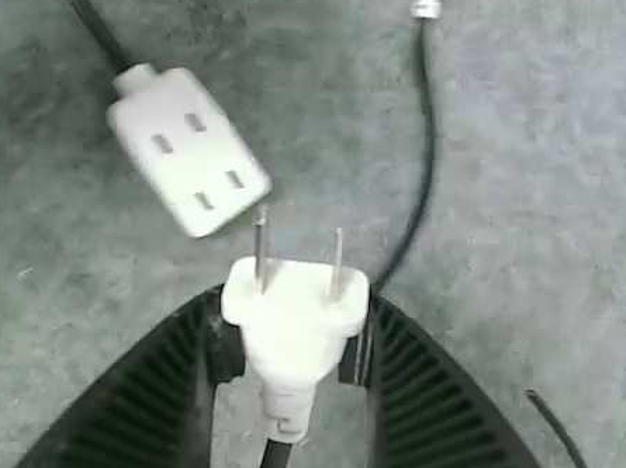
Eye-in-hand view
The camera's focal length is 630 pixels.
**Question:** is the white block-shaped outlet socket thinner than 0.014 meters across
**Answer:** No

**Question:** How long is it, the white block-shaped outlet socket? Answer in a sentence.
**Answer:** It's 0.058 meters long.

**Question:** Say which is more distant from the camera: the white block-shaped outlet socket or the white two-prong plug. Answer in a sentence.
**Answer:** The white block-shaped outlet socket is deeper.

